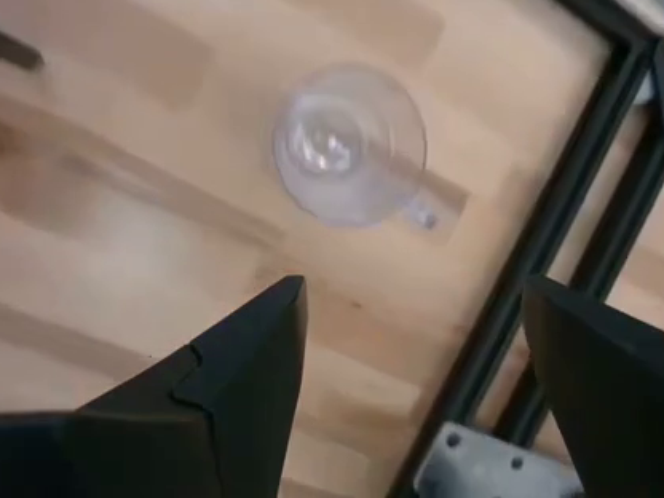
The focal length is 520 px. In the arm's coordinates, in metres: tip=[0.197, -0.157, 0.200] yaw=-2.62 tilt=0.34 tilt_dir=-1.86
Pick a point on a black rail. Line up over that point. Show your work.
Black rail: pixel (573, 163)
Where the gripper would land: (307, 197)
Offset right in the picture: about 0.179 m
Offset up in the picture: about 0.020 m
Picture right, in the arm's axes = (cos(yaw), sin(yaw)) = (cos(-2.62), sin(-2.62)) = (-0.867, -0.498)
Picture up, in the arm's axes = (-sin(yaw), cos(yaw)) = (0.498, -0.867)
Move = offset right * picture right + offset up * picture up = 0.179 * (-0.867, -0.498) + 0.020 * (0.498, -0.867) = (-0.145, -0.106) m
Goal = tip + move = (0.197, -0.157) + (-0.145, -0.106) = (0.052, -0.263) m
Length of the move = sqrt((-0.145)^2 + (-0.106)^2) = 0.180 m
Already lined up (within 0.02 m)? 0.180 >= 0.02, so no
